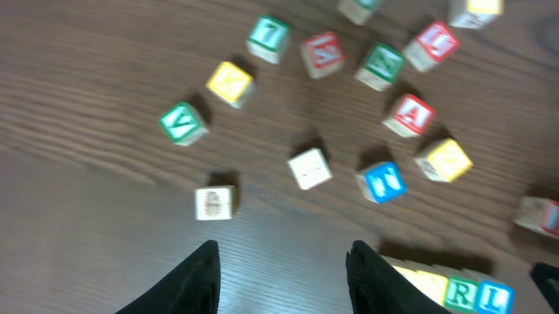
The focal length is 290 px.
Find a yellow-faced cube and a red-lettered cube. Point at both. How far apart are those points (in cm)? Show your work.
Yellow-faced cube: pixel (230, 84), depth ≈ 26.6 cm
Red-lettered cube: pixel (320, 48), depth ≈ 26.7 cm
Gap in the image plane ≈ 9.2 cm
Depth gap = 26.7 - 26.6 = 0.1 cm
Straight-line distance = √(gap in the image plane² + depth gap²) = √(9.2² + 0.1²) = 9.2 cm
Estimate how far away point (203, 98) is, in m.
0.297
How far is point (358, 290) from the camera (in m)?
0.083
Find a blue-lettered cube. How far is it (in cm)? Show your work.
Location: (381, 183)
Edge pixels: (373, 166), (389, 199)
Span in pixels = √((389 - 373)² + (199 - 166)²) = 37 px
Actual span ≈ 3.5 cm
Distance = focal length · actual span / span in pixels = 290 · 3.5 / 37 = 27.4 cm
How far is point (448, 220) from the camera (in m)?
0.292
